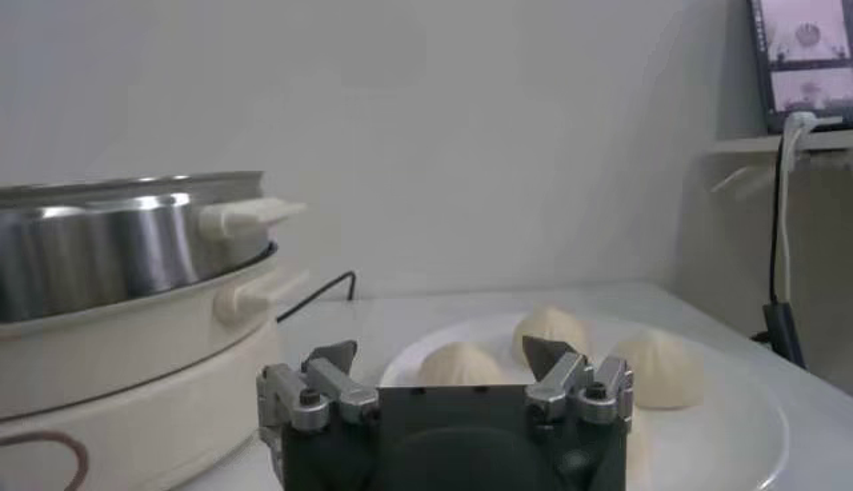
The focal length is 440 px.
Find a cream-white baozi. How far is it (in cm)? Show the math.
Location: (664, 363)
Endpoints: (645, 332), (680, 407)
Apparent size = sqrt((680 - 645)^2 + (407 - 332)^2) = 83 px
True size ≈ 6.7 cm
Depth = focal length * true size / apparent size = 440 * 6.7 / 83 = 35.5 cm
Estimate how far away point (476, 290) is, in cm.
73.2
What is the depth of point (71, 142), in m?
0.677
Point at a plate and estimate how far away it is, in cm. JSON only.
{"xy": [717, 442], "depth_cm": 31.5}
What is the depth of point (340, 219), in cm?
71.1
